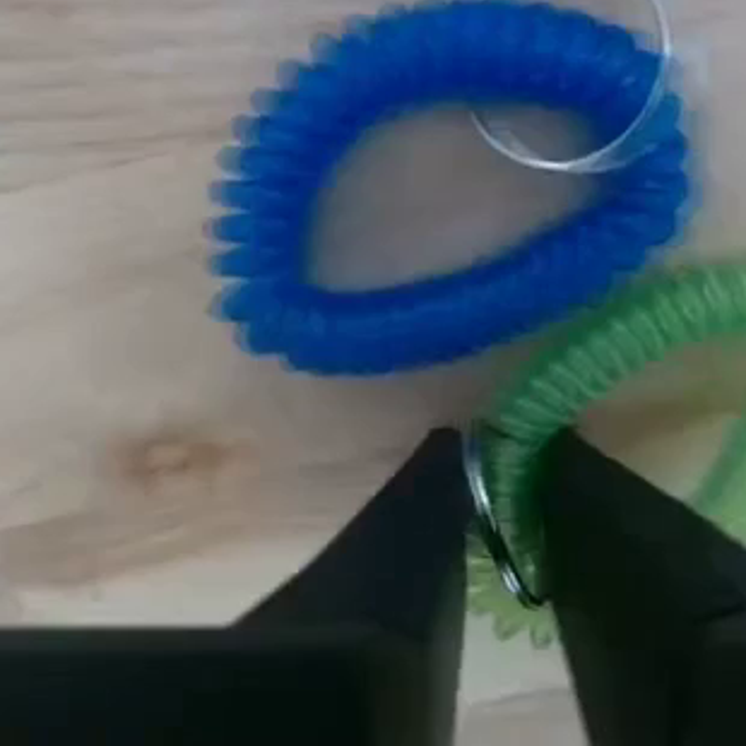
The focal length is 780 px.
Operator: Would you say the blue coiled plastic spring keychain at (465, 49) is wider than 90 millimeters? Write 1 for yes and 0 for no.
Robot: 0
